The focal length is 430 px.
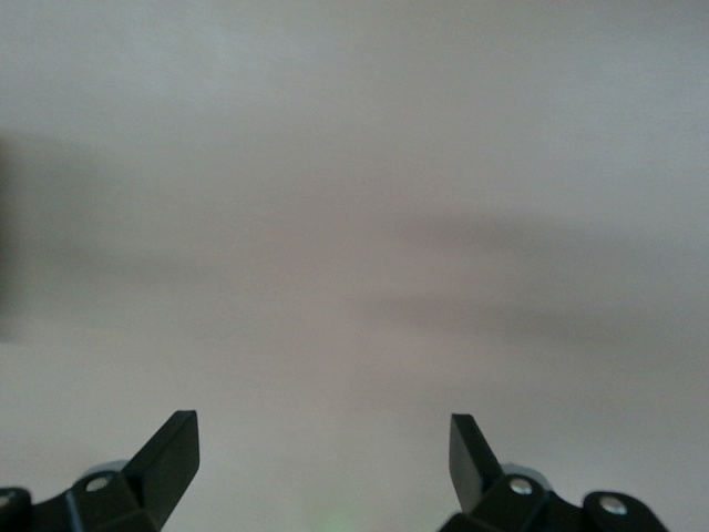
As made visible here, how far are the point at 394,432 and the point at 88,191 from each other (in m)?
0.45

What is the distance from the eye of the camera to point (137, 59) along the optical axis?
1.362 ft

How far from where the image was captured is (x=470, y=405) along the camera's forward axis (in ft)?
1.71

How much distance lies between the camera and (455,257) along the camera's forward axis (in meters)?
0.47

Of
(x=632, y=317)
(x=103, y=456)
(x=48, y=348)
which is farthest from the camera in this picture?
(x=103, y=456)

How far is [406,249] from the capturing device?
1.527ft

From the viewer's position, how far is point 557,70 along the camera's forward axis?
0.41 m

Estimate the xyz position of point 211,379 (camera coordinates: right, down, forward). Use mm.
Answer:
(-178, 136, 520)

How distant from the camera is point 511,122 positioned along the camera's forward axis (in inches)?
16.68

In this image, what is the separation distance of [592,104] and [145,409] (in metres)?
0.61

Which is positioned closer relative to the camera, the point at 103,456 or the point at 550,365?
the point at 550,365

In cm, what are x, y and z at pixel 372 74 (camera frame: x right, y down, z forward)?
(1.5, -18.7, 41.4)

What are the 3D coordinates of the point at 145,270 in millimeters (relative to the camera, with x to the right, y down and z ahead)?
(-238, 4, 481)

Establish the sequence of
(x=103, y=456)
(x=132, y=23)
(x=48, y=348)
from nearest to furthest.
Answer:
(x=132, y=23)
(x=48, y=348)
(x=103, y=456)

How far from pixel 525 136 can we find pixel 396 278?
19.7 centimetres

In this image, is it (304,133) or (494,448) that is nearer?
(304,133)

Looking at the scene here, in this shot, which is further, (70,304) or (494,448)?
(494,448)

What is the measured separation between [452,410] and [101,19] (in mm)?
561

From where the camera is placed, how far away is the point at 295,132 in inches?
17.01

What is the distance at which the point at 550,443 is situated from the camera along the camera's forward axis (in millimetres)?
534

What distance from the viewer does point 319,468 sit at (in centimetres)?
55.5

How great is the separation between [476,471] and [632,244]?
439 mm

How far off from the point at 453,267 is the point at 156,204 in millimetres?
328
